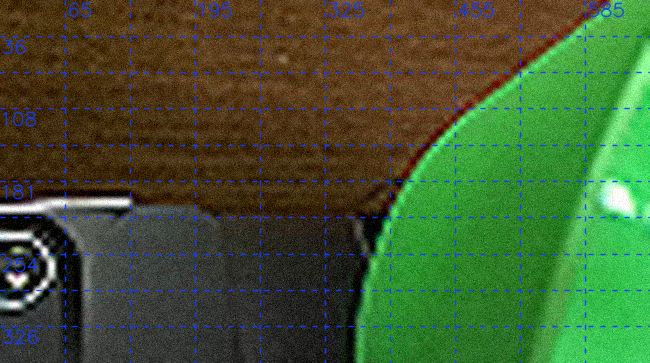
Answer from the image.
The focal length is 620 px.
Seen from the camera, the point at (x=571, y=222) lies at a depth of 4 in.
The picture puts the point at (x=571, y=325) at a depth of 7 in.
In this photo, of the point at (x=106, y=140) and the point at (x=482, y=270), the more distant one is the point at (x=106, y=140).
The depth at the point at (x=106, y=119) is 32 in.
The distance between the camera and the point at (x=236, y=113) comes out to 35 in.
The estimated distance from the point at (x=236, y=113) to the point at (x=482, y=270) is 31 in.
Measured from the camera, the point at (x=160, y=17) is 34 in away.
